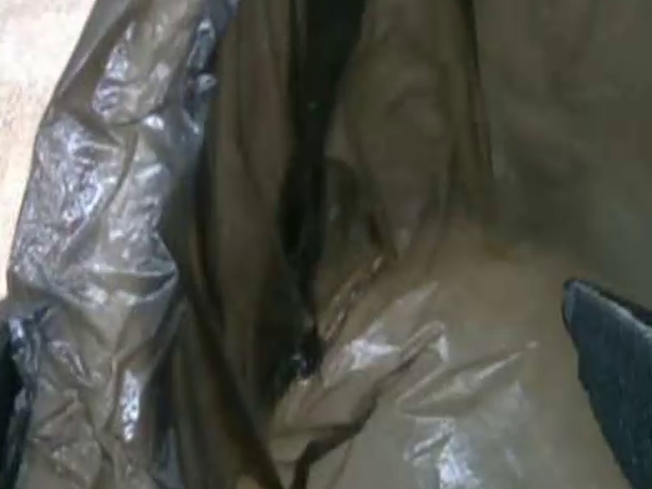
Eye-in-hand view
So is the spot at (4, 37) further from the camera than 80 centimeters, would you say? no
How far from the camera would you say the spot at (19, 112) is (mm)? The spot at (19, 112) sits about 364 millimeters away.
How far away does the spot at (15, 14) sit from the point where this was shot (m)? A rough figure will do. 0.39 meters, roughly.
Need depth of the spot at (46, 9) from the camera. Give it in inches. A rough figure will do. It's about 16 inches away.
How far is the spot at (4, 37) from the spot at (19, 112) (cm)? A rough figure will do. Roughly 5 centimeters in a straight line.
